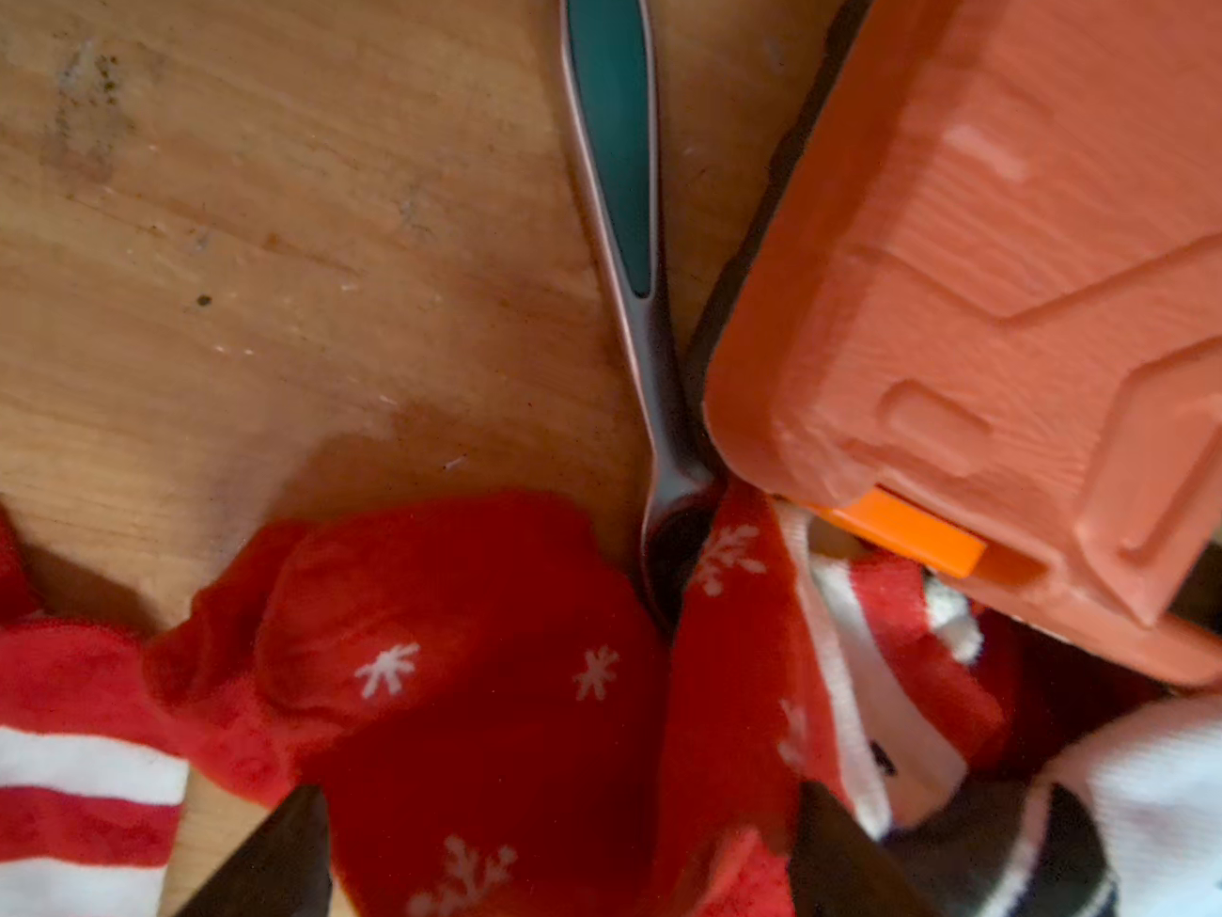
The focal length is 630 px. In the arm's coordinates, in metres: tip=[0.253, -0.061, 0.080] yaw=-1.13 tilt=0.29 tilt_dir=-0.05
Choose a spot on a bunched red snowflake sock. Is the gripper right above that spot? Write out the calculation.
Bunched red snowflake sock: at (470, 693)
Spot straight below the gripper: (542, 749)
Gap right in the image ≈ -0.012 m
Gap up in the image ≈ 0.007 m
Image right, in the arm's axes = (cos(yaw), sin(yaw)) = (cos(-1.13), sin(-1.13)) = (0.427, -0.904)
Image up, in the arm's axes = (-sin(yaw), cos(yaw)) = (0.904, 0.427)
Move = gap right × image right + gap up × image up = -0.012 × (0.427, -0.904) + 0.007 × (0.904, 0.427) = (0.001, 0.014) m
New position = tip + move = (0.253, -0.061) + (0.001, 0.014) = (0.254, -0.047) m
Length of the move = √(0.001² + 0.014²) = 0.014 m
Lined up (within 0.02 m)? 0.014 < 0.02, so yes
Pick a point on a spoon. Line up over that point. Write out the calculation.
Spoon: at (608, 103)
Spot straight below the gripper: (542, 749)
Gap right in the image ≈ 0.018 m
Gap up in the image ≈ 0.106 m
Image right, in the arm's axes = (cos(yaw), sin(yaw)) = (cos(-1.13), sin(-1.13)) = (0.427, -0.904)
Image up, in the arm's axes = (-sin(yaw), cos(yaw)) = (0.904, 0.427)
Move = gap right × image right + gap up × image up = 0.018 × (0.427, -0.904) + 0.106 × (0.904, 0.427) = (0.104, 0.029) m
New position = tip + move = (0.253, -0.061) + (0.104, 0.029) = (0.357, -0.032) m
Length of the move = √(0.104² + 0.029²) = 0.108 m
Already lined up (within 0.02 m)? 0.108 ≥ 0.02, so no
